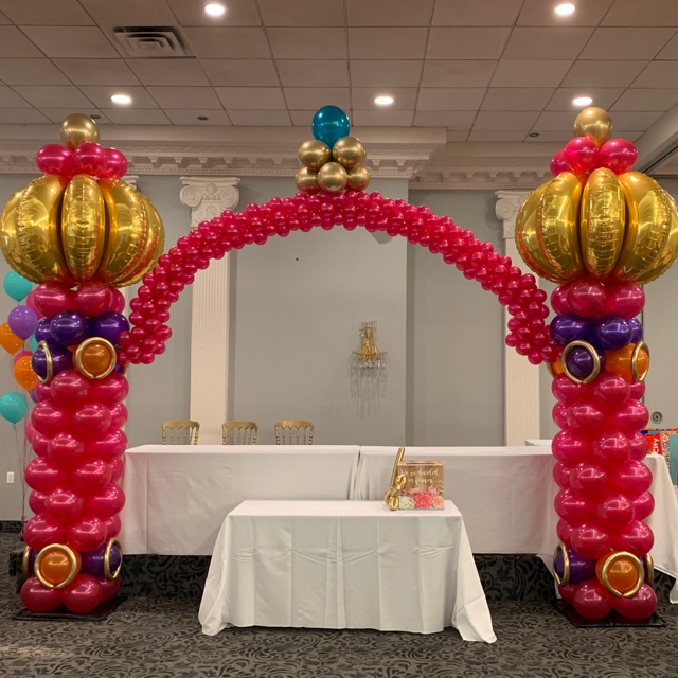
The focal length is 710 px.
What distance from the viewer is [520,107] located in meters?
6.18

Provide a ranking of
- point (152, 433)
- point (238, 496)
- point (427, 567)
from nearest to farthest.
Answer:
1. point (427, 567)
2. point (238, 496)
3. point (152, 433)

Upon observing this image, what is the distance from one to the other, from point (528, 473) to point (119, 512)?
243 cm

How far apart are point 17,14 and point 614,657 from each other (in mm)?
5098

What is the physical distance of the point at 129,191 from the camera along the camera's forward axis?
4012 mm

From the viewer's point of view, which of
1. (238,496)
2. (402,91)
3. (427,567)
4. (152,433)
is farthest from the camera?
(152,433)

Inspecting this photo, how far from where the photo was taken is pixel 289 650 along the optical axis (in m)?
3.33

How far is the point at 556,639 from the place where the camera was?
3520mm

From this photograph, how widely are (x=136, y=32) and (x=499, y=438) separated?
501 centimetres

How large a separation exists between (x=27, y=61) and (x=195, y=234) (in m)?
2.28

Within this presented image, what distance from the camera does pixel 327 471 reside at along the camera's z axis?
13.9 ft

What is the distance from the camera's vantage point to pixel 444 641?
11.2 feet

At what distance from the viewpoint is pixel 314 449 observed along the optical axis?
14.2 feet

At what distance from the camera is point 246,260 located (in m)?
7.12

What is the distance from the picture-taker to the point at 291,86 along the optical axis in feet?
19.0

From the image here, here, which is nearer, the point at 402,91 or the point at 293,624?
the point at 293,624

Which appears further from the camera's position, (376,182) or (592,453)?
(376,182)

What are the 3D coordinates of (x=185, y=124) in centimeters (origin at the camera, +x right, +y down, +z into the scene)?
(-145, -203, 670)

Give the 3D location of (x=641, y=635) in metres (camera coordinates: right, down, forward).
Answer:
(1.52, 1.49, 3.57)

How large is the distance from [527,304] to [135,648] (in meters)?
2.78

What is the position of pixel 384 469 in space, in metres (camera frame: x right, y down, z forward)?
(0.27, 0.78, 4.21)

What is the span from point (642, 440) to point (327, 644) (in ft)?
6.51

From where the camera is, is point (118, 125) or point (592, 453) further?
point (118, 125)
